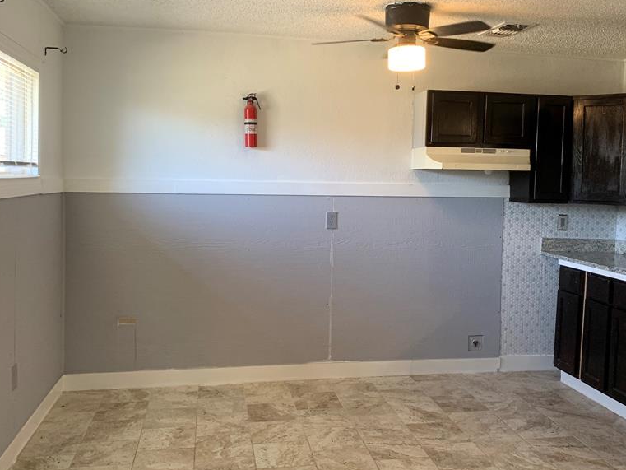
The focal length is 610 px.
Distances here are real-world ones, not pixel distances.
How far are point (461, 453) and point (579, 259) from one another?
1.65m

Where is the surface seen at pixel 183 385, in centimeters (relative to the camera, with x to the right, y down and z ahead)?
(-90, 104, 434)

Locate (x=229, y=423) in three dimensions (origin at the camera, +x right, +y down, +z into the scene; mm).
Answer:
(-495, 1117, 3705)

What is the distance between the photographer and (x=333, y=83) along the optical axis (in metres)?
4.33

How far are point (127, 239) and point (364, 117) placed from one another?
187 centimetres

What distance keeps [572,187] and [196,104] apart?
2.75m

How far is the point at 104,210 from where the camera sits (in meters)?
4.17

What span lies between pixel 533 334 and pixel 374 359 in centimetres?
129

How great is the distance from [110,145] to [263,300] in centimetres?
149

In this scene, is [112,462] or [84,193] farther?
[84,193]

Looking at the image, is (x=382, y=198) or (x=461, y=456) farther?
(x=382, y=198)

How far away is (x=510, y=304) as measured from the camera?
4681 millimetres

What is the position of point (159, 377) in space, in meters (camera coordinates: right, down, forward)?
(-1.06, 0.98, 4.33)

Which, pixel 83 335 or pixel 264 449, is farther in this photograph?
pixel 83 335

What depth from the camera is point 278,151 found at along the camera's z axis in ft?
14.2

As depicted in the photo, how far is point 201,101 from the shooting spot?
13.8ft

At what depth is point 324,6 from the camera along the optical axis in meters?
3.40

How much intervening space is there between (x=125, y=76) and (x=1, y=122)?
1244 mm

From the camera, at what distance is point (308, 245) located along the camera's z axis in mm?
4407

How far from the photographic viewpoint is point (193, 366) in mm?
4356

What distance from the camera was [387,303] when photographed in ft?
14.9
